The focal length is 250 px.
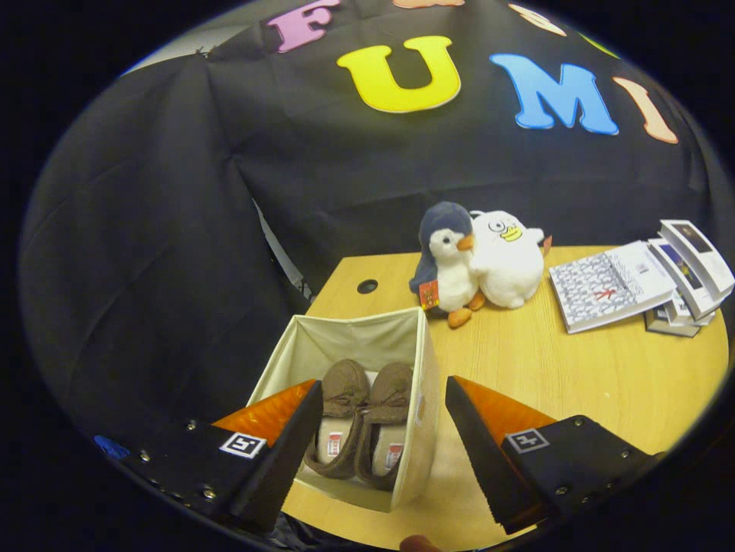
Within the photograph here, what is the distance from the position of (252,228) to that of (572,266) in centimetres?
97.0

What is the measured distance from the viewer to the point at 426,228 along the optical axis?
0.387 m

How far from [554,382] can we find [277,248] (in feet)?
3.375

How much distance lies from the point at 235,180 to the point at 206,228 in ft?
0.783

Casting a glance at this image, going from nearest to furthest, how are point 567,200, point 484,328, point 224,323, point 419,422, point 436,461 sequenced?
point 419,422
point 436,461
point 484,328
point 567,200
point 224,323

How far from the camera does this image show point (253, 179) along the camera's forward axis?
2.585 feet

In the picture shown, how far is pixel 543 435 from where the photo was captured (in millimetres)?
57

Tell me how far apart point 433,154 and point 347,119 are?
0.270 meters

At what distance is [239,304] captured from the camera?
2.565 feet

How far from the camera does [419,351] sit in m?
0.242

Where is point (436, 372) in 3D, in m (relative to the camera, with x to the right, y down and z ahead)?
(0.100, 0.161, 0.333)

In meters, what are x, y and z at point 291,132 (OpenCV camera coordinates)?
(-0.245, -0.515, 0.639)

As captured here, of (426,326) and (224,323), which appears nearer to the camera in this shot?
(426,326)

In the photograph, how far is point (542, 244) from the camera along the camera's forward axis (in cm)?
45.2

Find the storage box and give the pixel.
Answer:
(423,383)

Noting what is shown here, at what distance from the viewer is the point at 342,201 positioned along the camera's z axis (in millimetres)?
764

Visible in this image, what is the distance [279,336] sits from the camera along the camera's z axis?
0.915 meters

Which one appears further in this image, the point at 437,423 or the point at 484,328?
the point at 484,328
